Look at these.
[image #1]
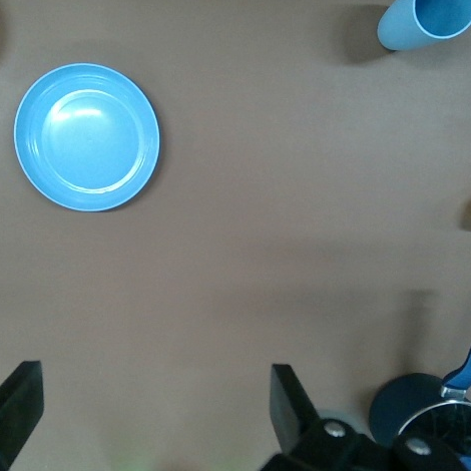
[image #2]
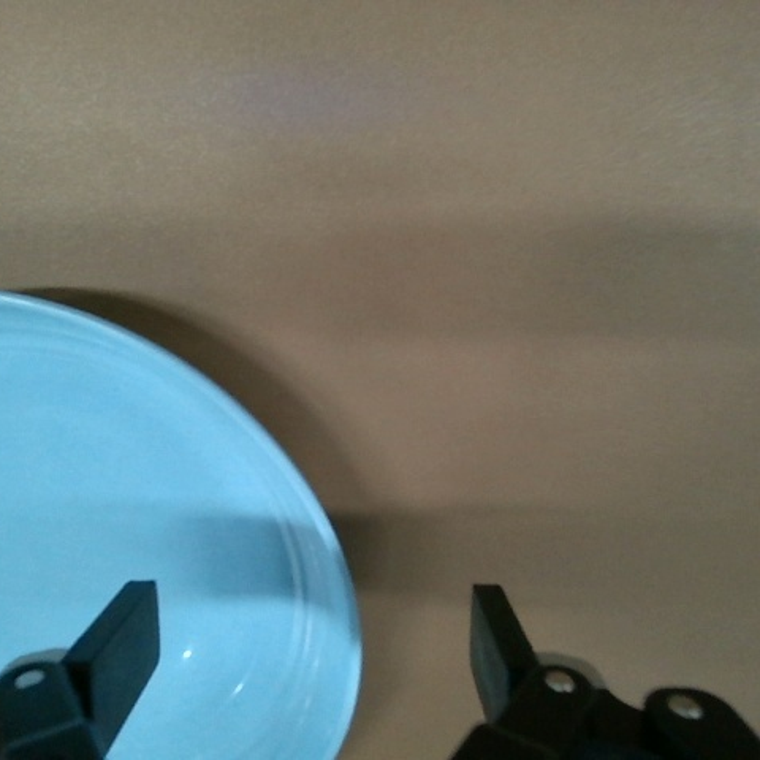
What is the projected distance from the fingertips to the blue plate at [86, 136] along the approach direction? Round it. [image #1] 16 inches
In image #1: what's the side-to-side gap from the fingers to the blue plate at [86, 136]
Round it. 5 inches to the left
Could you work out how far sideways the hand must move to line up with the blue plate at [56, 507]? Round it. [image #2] 3 inches to the left
